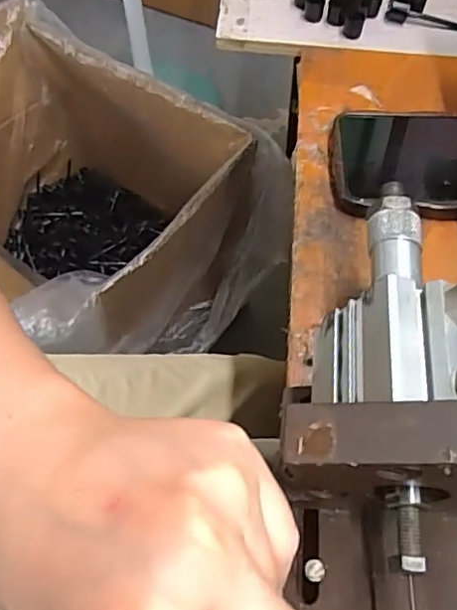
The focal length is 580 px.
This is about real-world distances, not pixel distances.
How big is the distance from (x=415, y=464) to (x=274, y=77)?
1.32 meters

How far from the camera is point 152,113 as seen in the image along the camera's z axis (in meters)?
0.83

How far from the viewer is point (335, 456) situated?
6.95 inches

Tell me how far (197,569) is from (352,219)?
244mm

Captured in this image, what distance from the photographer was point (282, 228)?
80.1 centimetres

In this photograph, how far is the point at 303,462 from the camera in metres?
0.18

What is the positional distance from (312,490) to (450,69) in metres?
0.34

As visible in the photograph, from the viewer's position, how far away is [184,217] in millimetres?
675

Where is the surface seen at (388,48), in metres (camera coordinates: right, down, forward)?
(0.122, -0.193, 0.422)

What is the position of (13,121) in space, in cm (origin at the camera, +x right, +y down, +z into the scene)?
(-35.1, -30.6, 98.2)

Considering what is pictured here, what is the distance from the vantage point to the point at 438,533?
0.716ft

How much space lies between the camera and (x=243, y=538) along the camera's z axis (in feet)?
0.51

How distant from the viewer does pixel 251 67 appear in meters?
1.38

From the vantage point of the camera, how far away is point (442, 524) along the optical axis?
21.9 cm

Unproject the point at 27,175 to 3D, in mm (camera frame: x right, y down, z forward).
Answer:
(-351, -232, 1052)
